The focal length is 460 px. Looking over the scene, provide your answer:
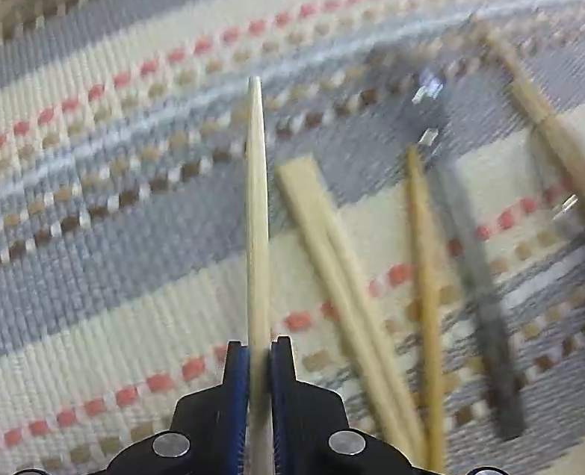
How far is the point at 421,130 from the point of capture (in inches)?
7.09

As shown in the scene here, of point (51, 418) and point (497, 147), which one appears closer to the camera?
point (51, 418)

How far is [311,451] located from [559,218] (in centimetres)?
15.0

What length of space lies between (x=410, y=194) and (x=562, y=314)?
0.079 m

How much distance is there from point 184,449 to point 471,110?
174mm

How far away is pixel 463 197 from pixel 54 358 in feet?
0.546

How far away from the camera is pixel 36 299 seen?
0.505 ft

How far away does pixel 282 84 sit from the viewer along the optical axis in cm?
18.5

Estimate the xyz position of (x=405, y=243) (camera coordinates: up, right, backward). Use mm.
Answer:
(-2, 41, -165)

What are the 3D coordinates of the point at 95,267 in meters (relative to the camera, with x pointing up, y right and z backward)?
(-0.011, -0.073, -0.159)

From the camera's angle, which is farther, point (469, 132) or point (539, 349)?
point (469, 132)

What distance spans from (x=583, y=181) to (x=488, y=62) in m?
0.071

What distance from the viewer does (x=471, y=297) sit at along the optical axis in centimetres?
15.9

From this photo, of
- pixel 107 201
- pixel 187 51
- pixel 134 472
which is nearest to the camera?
pixel 134 472

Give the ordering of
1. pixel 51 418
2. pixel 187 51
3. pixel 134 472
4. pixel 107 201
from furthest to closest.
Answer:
pixel 187 51 > pixel 107 201 > pixel 51 418 > pixel 134 472

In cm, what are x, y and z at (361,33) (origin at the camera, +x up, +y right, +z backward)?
(9.3, 3.3, -19.6)

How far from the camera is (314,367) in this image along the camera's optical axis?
0.151m

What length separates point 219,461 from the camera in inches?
2.98

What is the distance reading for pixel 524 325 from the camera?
156 millimetres

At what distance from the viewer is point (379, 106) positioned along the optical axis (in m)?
0.183

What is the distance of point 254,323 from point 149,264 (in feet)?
0.161

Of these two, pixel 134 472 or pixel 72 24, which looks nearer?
pixel 134 472

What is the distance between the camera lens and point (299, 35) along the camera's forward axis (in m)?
0.194
